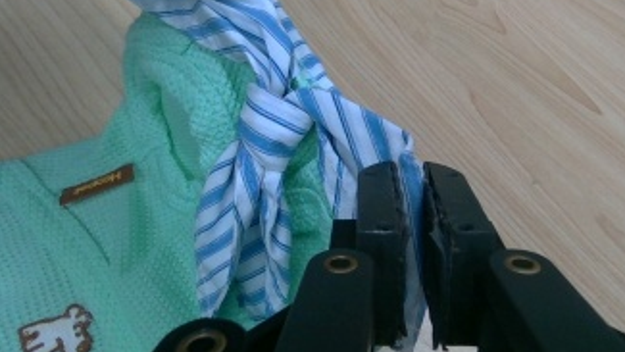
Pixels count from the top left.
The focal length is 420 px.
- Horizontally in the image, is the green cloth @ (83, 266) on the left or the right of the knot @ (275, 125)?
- left
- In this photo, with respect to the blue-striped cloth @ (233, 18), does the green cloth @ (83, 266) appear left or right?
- left
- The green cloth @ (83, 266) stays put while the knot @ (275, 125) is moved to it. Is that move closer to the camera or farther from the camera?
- farther
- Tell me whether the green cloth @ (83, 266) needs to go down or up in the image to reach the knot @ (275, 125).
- up
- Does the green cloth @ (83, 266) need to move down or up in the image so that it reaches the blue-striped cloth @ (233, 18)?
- up
